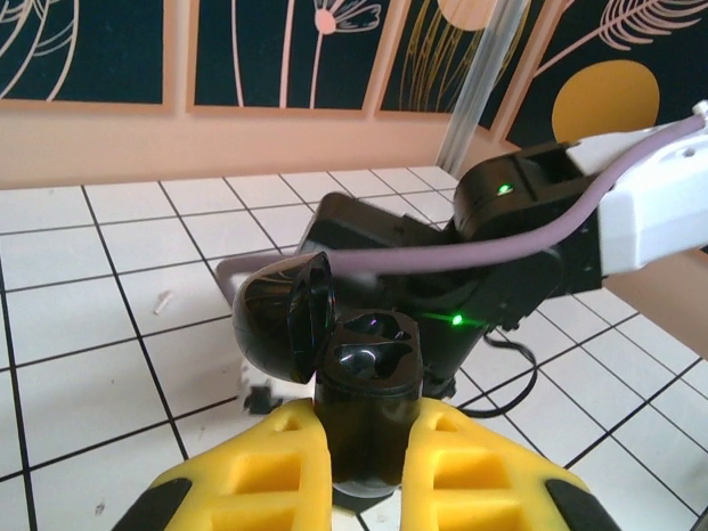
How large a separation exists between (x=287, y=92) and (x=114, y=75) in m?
0.251

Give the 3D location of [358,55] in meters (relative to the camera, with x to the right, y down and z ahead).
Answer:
(0.008, -0.350, 0.748)

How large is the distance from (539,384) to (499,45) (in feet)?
2.223

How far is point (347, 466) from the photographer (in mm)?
83

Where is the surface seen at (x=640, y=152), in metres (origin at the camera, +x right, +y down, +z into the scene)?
(0.132, -0.052, 0.206)

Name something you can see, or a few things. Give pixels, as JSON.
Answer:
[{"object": "charging case", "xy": [367, 372]}]

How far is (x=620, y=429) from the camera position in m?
0.496

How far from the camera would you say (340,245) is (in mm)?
241

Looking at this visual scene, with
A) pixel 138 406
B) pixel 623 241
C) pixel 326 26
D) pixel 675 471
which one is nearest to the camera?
pixel 623 241

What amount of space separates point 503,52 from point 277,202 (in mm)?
552

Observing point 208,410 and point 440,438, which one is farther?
point 208,410

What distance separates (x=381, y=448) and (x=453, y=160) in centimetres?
99.5

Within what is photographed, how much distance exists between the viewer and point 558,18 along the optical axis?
0.799 meters

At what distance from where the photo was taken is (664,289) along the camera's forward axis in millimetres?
736

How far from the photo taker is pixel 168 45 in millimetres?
576

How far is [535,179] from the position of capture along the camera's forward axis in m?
0.225

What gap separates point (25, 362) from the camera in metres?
0.381

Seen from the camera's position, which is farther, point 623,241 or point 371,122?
point 371,122
